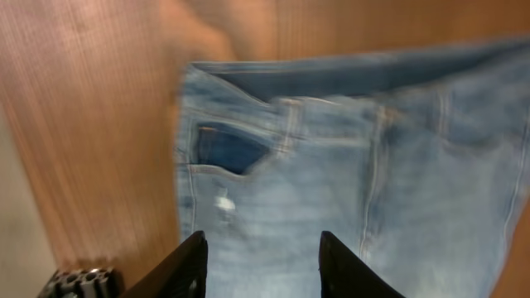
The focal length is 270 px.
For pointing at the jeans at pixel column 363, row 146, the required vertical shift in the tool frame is down.
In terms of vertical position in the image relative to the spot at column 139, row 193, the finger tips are further down.
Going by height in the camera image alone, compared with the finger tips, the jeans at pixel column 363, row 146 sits higher.
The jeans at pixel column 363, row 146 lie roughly 9.1 in from the fingertips.
